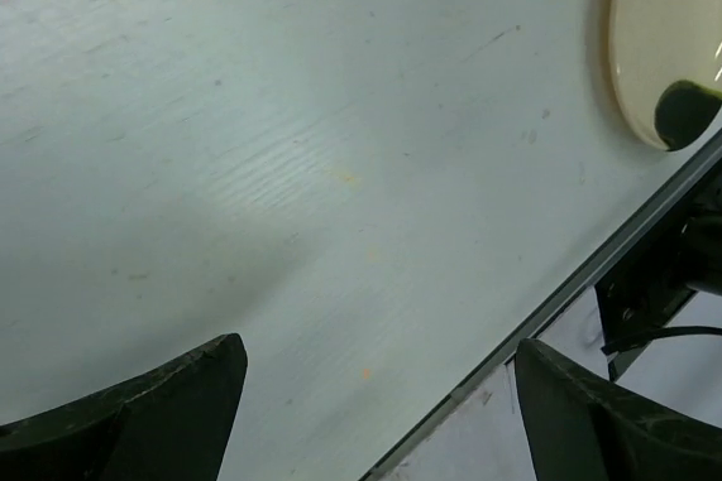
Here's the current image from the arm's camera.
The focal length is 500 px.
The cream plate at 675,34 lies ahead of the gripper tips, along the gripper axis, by 250 mm.
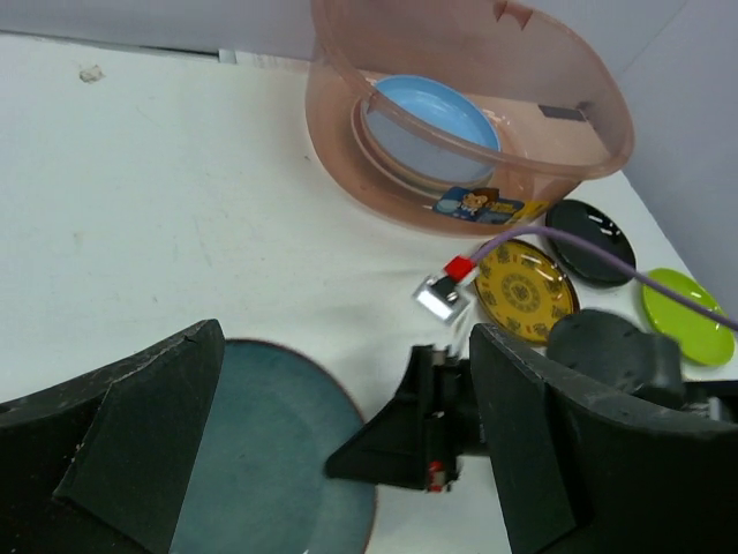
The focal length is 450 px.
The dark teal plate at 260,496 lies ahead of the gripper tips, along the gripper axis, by 8 mm.
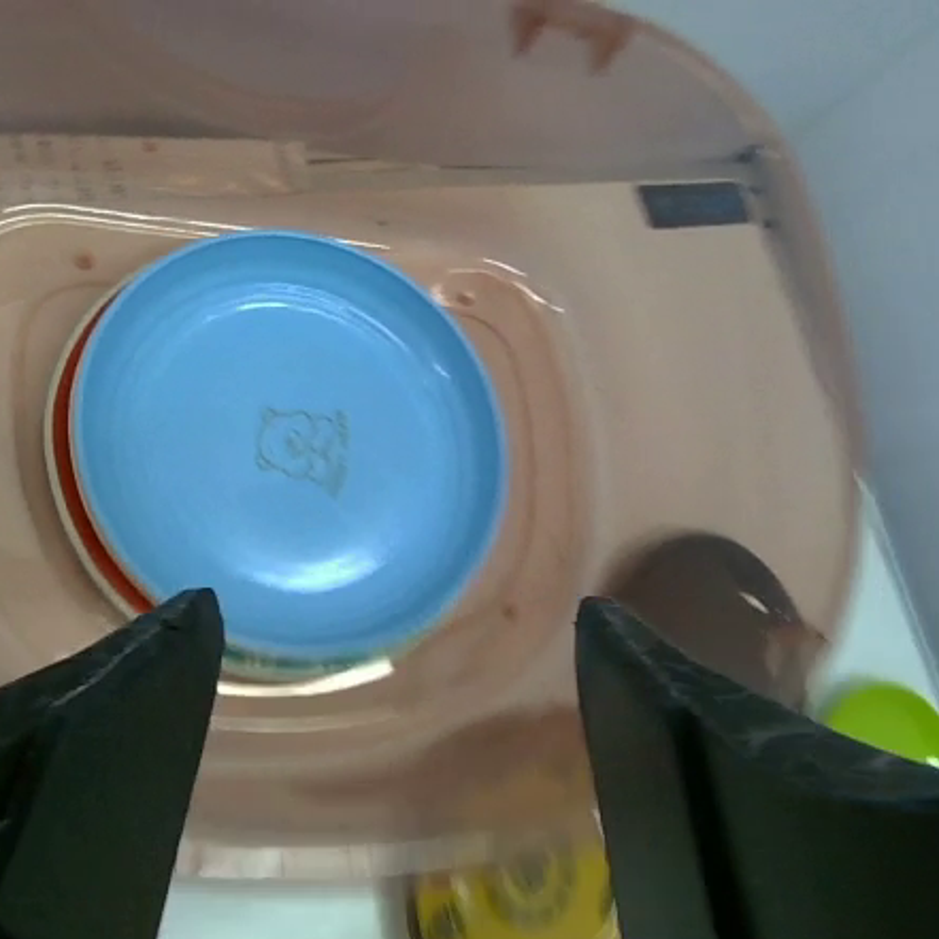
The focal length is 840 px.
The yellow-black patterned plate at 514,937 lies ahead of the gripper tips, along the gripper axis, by 18 mm.
